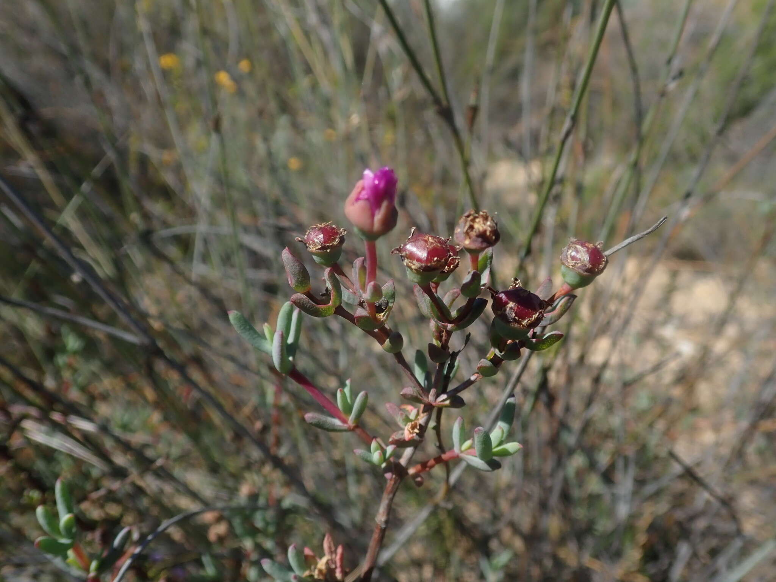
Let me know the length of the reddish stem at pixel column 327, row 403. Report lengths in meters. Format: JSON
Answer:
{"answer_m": 0.016}
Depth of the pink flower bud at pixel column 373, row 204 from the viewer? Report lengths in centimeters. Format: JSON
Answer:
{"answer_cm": 8.4}
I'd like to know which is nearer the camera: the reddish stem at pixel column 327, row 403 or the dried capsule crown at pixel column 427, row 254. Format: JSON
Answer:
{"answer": "dried capsule crown"}
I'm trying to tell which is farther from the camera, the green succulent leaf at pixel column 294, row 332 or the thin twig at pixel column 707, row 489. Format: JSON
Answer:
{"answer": "thin twig"}
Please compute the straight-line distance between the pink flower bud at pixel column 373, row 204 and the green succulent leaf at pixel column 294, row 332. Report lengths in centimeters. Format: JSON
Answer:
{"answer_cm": 2.6}
